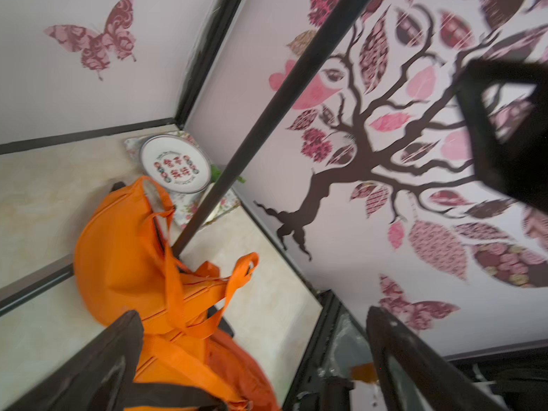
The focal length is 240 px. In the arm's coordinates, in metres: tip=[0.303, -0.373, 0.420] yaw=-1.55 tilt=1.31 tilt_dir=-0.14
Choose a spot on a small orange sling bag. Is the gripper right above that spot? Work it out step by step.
Small orange sling bag: pixel (131, 275)
Where the gripper would land: below the image
Offset right in the image ~ -0.036 m
Offset up in the image ~ 0.158 m
Image right, in the arm's axes = (cos(yaw), sin(yaw)) = (cos(-1.55), sin(-1.55)) = (0.021, -1.000)
Image up, in the arm's axes = (-sin(yaw), cos(yaw)) = (1.000, 0.021)
Move = offset right * image right + offset up * image up = -0.036 * (0.021, -1.000) + 0.158 * (1.000, 0.021) = (0.157, 0.039) m
New position = tip + move = (0.303, -0.373) + (0.157, 0.039) = (0.460, -0.334) m
Length of the move = sqrt(0.157**2 + 0.039**2) = 0.162 m
Lined up (within 0.02 m)? 0.162 >= 0.02, so no
